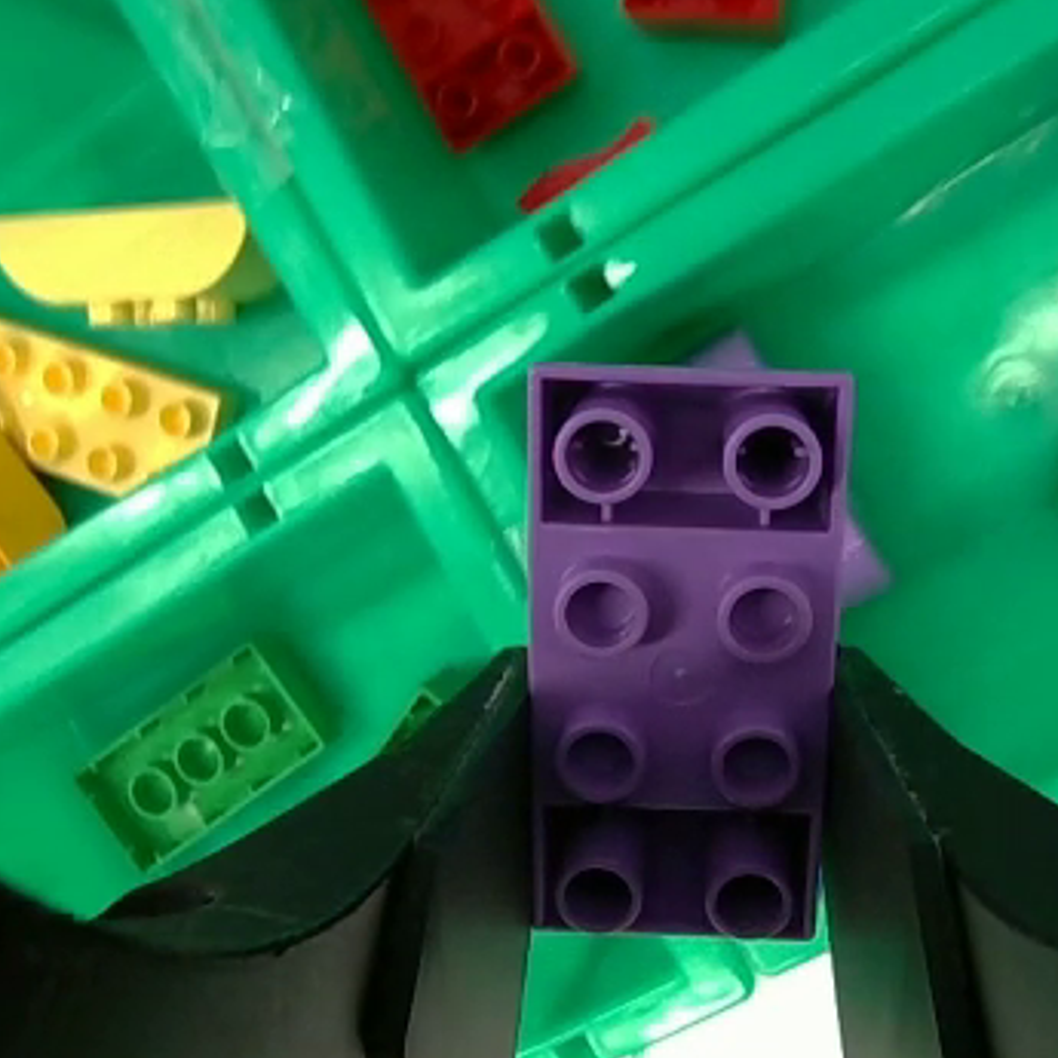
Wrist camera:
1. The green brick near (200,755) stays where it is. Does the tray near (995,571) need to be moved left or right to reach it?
left
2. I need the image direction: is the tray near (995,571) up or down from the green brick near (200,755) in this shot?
up
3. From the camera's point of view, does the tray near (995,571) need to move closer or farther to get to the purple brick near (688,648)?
closer
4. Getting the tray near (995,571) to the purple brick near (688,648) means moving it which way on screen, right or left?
left
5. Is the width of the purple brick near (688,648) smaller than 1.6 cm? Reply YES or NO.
NO.
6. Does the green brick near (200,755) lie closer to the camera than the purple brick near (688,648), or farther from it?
farther
